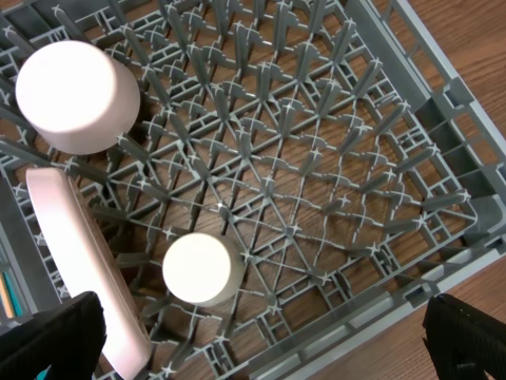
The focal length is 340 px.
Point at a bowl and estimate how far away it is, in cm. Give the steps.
Pixel: (76, 95)
Opposite edges: (39, 133), (113, 59)
Span in the image = √((113 - 39)² + (133 - 59)²) = 105 px
Real span ≈ 10.3 cm
Depth = focal length × real span / span in the image = 340 × 10.3 / 105 = 33.4 cm
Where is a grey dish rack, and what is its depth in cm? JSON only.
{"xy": [479, 201], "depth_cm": 38.3}
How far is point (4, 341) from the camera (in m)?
0.064
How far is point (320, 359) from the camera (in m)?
0.289
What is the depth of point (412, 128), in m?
0.416
